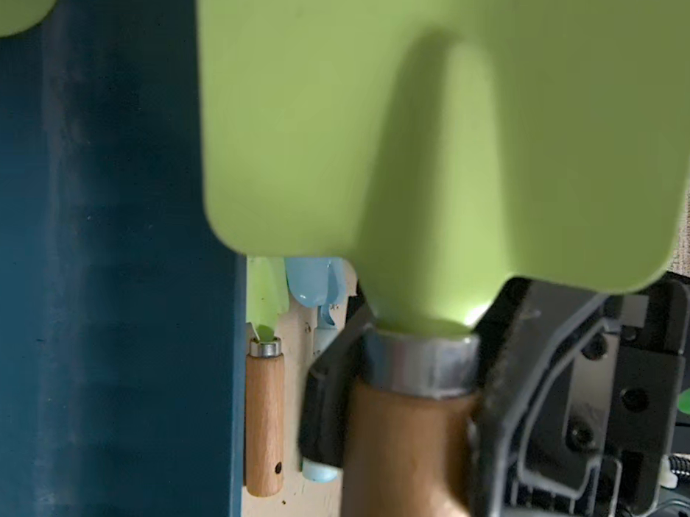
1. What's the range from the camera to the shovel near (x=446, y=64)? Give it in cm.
Roughly 6.0 cm.
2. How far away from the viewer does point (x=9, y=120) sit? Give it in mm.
It's about 189 mm away.
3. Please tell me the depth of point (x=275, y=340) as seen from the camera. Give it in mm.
309 mm or so.
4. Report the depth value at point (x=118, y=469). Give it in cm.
Its depth is about 19.3 cm.
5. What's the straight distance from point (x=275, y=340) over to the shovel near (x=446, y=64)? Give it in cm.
My estimate is 26.4 cm.
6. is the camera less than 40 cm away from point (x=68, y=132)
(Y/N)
Y
